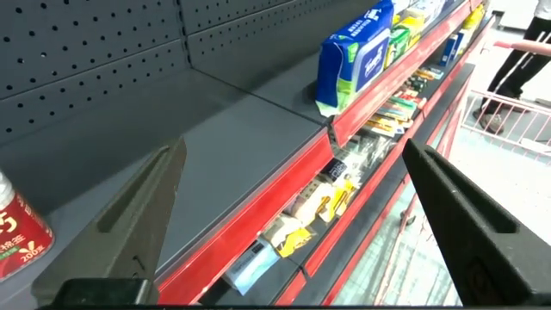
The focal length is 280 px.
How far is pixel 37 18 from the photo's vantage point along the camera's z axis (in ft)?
1.201

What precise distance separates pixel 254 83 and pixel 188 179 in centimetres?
23.9

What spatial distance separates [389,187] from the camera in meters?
1.368

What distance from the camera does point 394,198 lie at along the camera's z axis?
1.362m

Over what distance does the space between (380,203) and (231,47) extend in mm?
1002

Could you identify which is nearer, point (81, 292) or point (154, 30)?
point (81, 292)

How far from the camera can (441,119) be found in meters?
1.665

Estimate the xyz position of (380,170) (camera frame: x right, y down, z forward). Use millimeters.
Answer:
(354, 33, 938)

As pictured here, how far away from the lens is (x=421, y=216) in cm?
139.3

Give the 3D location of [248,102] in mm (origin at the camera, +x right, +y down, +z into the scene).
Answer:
(-40, -89, 444)

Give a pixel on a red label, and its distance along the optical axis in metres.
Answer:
(18, 240), 0.247 metres

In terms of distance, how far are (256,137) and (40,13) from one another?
321 mm

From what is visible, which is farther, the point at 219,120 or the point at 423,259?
the point at 423,259

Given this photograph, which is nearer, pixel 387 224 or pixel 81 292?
pixel 81 292

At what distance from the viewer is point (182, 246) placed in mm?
258

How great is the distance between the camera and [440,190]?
0.106m

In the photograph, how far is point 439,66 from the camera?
1.438 meters

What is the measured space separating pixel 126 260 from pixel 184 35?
0.533 metres
